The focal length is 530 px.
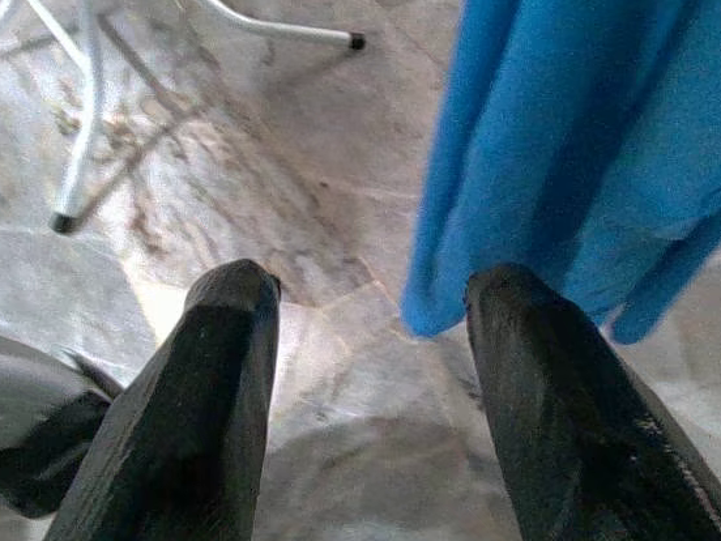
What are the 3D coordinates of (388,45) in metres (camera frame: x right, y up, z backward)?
(0.050, 0.396, -0.929)

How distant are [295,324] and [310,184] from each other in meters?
0.231

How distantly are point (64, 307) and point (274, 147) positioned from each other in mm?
410

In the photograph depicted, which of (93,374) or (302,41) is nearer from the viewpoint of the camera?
(93,374)

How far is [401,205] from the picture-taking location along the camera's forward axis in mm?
804

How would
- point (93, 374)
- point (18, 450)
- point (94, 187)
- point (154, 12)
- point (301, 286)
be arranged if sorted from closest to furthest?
point (18, 450)
point (93, 374)
point (301, 286)
point (94, 187)
point (154, 12)

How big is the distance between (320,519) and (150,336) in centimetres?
35.4

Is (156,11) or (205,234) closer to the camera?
(205,234)

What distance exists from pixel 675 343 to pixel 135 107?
0.933 metres

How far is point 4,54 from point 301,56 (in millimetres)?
602

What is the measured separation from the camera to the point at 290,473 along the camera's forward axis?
26.45 inches

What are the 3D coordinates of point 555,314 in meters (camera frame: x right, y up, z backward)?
(0.028, -0.006, -0.074)

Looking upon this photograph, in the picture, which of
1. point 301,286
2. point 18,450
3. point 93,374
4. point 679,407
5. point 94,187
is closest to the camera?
point 18,450

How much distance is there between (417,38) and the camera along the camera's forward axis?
3.039 feet

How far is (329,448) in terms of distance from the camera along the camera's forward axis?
0.677 meters

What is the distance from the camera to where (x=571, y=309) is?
75 mm

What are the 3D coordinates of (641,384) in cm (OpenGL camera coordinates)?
(3.5, -1.4, -6.5)

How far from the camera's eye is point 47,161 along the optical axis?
3.020 ft

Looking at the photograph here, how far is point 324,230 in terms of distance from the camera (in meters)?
0.802

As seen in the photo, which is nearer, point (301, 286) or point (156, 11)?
point (301, 286)

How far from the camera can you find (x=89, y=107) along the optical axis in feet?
2.622

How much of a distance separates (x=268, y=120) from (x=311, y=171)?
13.2 cm

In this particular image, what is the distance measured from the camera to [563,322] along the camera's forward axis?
72mm
